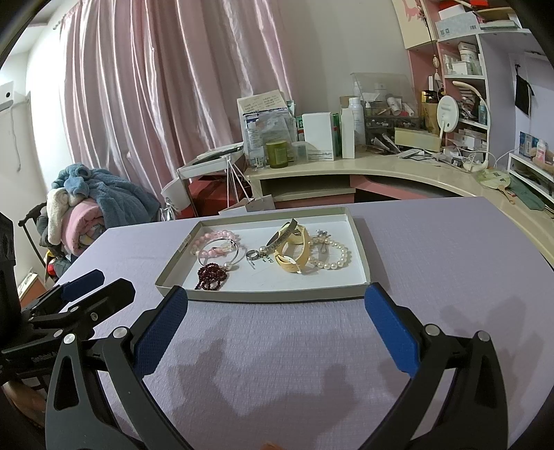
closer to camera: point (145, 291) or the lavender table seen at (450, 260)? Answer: the lavender table seen at (450, 260)
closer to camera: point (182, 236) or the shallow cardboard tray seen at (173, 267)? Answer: the shallow cardboard tray seen at (173, 267)
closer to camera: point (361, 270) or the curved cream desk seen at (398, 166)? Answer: point (361, 270)
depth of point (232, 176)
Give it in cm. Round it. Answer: roughly 73 cm
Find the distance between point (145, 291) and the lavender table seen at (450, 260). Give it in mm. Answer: roughly 498 mm
